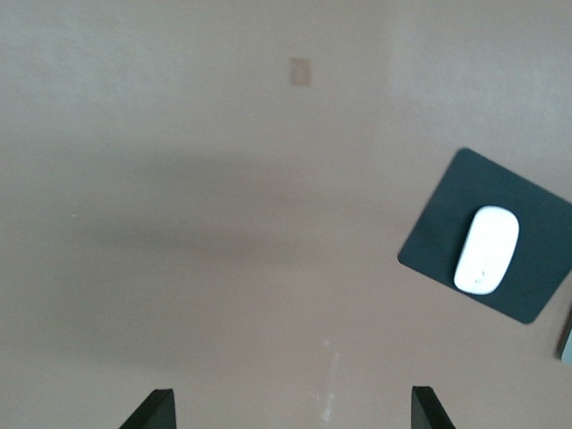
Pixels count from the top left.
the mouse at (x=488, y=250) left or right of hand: right
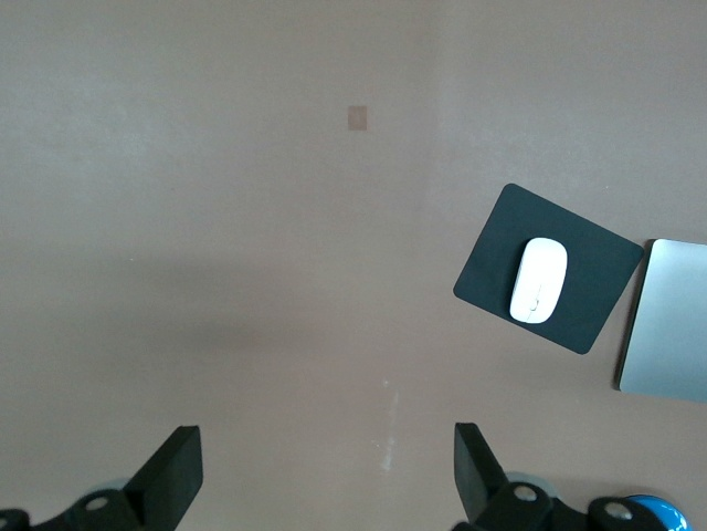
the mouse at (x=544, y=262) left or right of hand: right
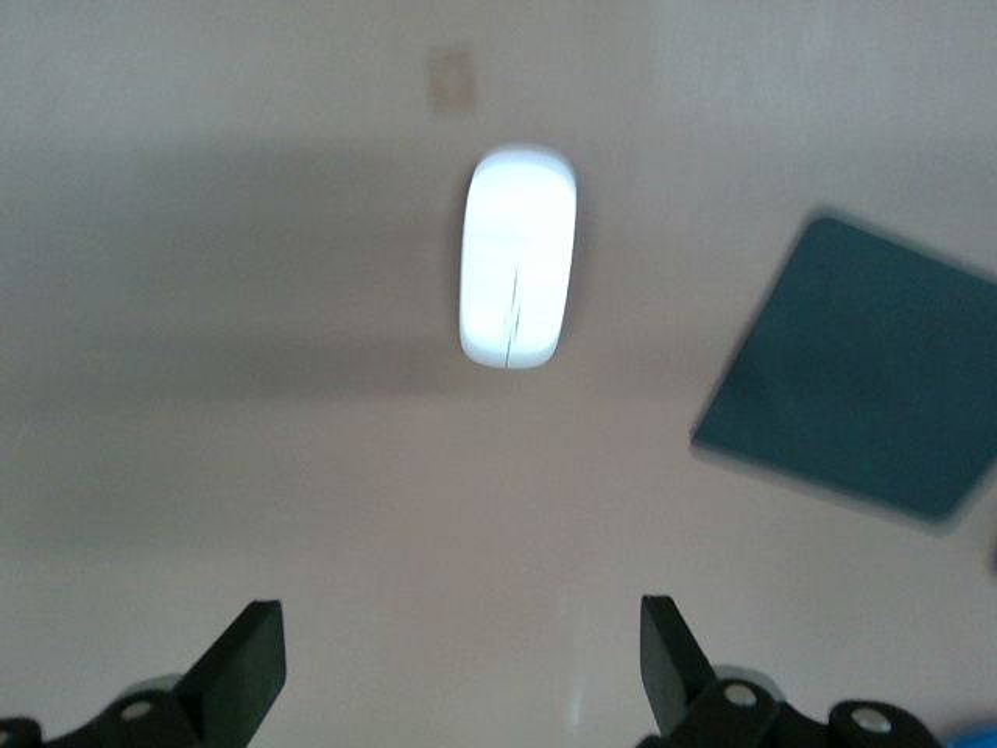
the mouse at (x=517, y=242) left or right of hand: right
